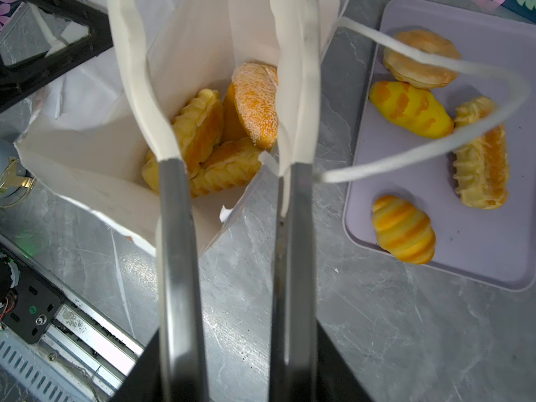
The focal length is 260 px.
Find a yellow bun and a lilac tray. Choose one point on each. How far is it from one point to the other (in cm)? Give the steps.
Yellow bun: pixel (250, 93), depth ≈ 30.5 cm
Lilac tray: pixel (486, 242), depth ≈ 37.4 cm
Difference in the image plane ≈ 38.5 cm
Depth difference = 37.4 - 30.5 = 6.9 cm
Straight-line distance = √(difference in the image plane² + depth difference²) = √(38.5² + 6.9²) = 39.1 cm
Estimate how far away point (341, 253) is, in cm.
38.1
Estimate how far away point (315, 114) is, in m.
0.07
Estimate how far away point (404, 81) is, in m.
0.38
